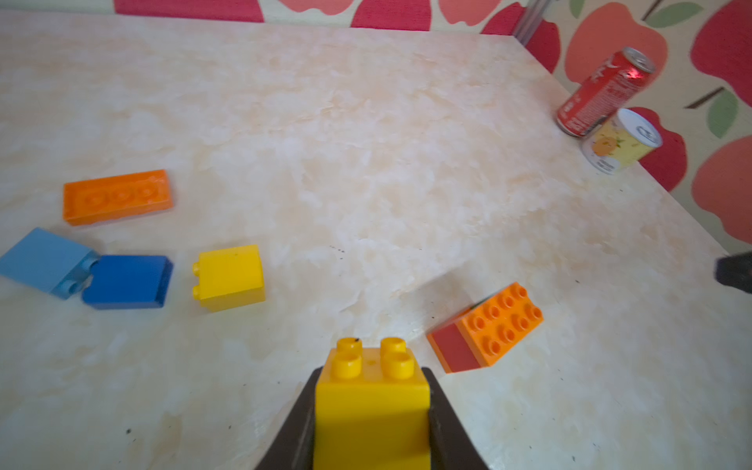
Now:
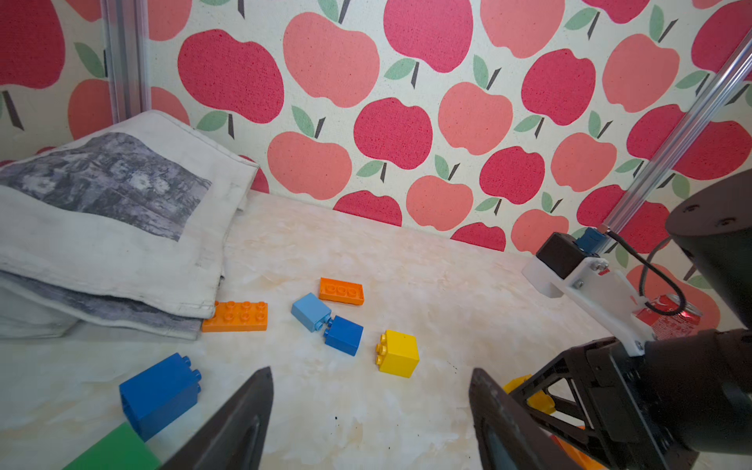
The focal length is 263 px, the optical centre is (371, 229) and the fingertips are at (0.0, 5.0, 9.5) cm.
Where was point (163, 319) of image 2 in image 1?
out of view
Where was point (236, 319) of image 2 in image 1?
out of view
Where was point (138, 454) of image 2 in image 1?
out of view
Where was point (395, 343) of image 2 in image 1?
[214, 275]
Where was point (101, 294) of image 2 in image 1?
out of view
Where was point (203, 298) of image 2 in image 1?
out of view
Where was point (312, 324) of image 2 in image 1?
[51, 289]
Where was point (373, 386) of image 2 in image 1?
[199, 344]
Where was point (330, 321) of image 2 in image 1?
[91, 271]
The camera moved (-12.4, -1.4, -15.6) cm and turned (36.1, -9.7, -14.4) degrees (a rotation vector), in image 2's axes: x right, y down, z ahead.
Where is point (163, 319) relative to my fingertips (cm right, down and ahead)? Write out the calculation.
Match in image 1: out of view, so can't triangulate
Estimated depth: about 25.0 cm
Right of the camera: about -19.7 cm
Down from the camera: about 8.0 cm
From the fingertips = (right, down, depth) - fingertips = (-19.7, 8.0, 25.0) - (0.0, 5.0, 9.5) = (-19.7, 3.0, 15.5) cm
Is that point where the fingertips would close? no
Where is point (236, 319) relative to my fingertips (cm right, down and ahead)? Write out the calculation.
Match in image 1: out of view, so can't triangulate
Estimated depth: about 29.2 cm
Right of the camera: about -14.9 cm
Down from the camera: about 9.3 cm
From the fingertips = (right, down, depth) - fingertips = (-14.9, 9.3, 29.2) - (0.0, 5.0, 9.5) = (-14.9, 4.3, 19.7) cm
Is that point where the fingertips would close? no
